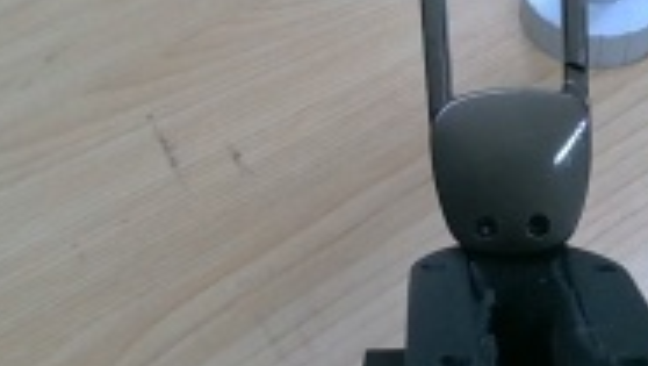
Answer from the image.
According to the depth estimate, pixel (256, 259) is 26 centimetres from the camera.
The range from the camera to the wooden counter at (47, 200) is 29 centimetres.
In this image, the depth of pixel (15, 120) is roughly 32 centimetres.
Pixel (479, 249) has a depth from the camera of 11 centimetres.
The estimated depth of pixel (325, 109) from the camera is 29 centimetres.
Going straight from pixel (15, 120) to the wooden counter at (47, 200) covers 4 centimetres.
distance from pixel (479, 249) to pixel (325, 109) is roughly 18 centimetres
